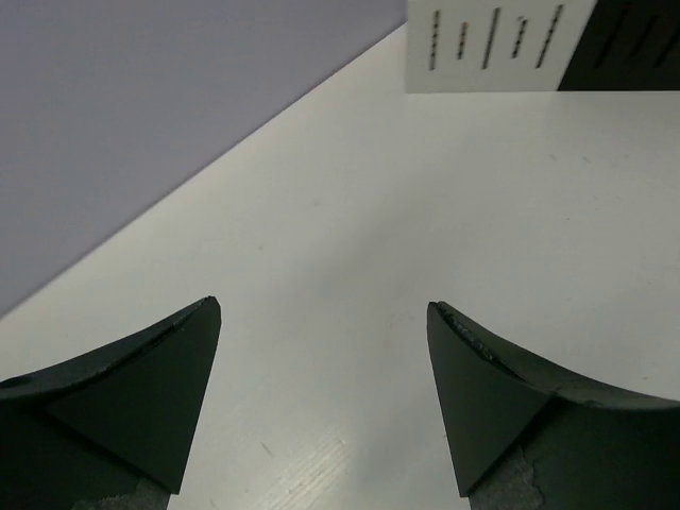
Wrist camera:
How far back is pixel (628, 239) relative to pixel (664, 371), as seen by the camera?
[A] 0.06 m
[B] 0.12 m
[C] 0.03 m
A
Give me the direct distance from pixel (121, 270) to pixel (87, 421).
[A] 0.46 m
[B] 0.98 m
A
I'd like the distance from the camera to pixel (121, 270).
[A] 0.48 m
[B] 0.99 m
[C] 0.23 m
A
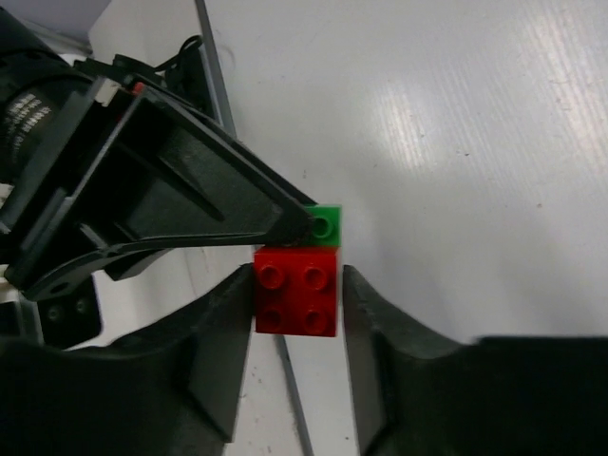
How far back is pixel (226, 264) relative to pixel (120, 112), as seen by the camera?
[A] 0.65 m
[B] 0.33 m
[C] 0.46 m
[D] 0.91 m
B
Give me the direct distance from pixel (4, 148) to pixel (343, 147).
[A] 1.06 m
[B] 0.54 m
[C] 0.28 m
C
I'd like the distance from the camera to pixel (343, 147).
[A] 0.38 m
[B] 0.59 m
A
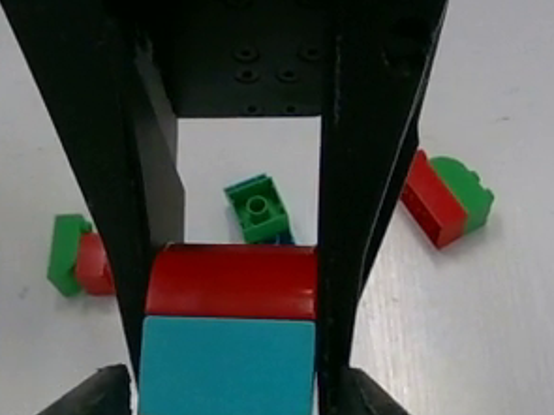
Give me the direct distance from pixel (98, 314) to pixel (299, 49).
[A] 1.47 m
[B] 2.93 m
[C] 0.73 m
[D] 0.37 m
D
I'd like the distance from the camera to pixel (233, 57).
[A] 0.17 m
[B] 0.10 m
A
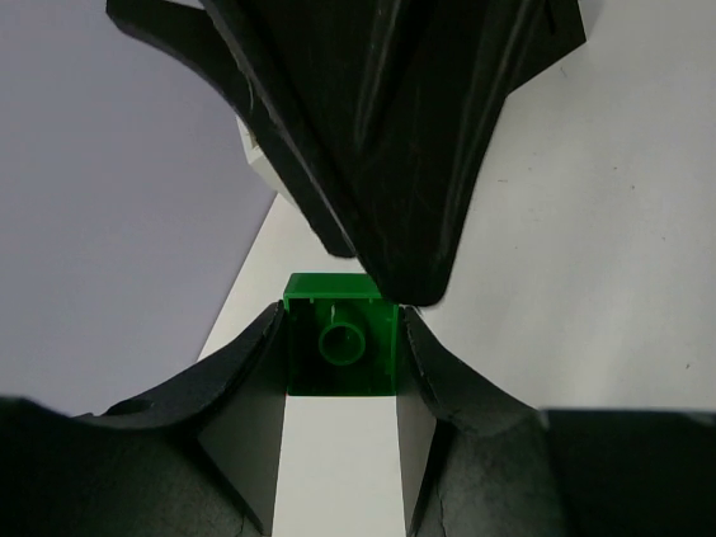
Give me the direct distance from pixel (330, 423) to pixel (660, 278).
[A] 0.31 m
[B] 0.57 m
A
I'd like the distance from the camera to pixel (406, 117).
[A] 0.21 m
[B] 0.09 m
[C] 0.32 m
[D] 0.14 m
B
